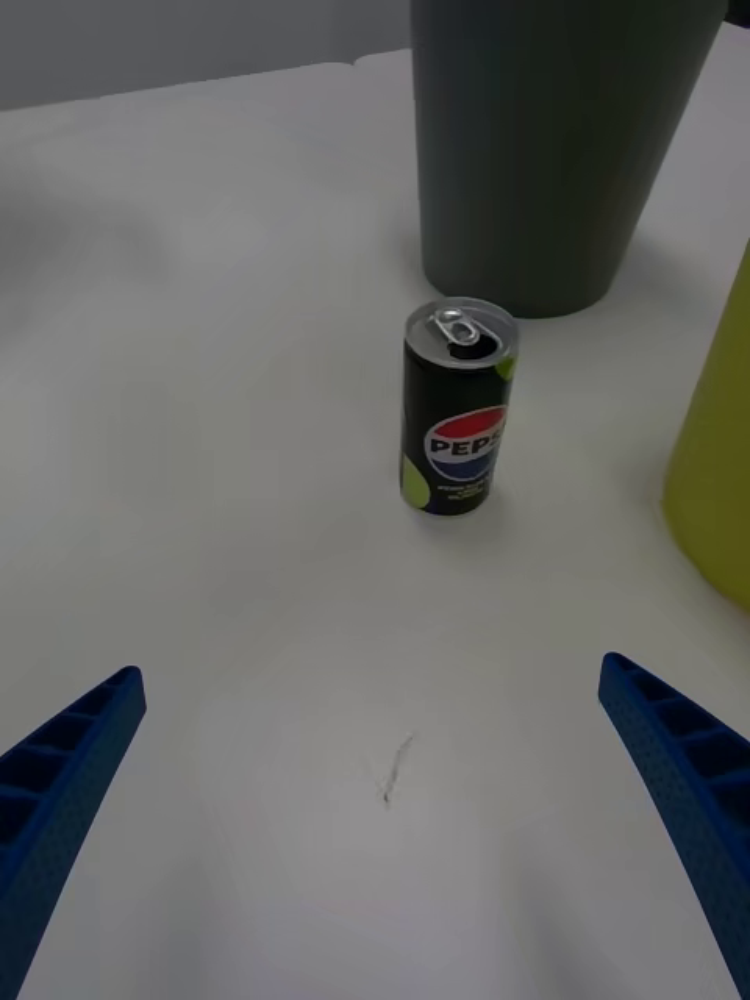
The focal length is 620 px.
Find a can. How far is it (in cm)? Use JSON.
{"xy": [458, 411], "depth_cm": 27.5}
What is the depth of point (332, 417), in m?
0.386
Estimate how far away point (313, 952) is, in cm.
20.4
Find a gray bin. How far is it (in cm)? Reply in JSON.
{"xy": [547, 147], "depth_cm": 35.8}
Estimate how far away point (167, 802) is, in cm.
23.3
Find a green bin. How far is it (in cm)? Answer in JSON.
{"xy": [714, 455], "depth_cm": 27.9}
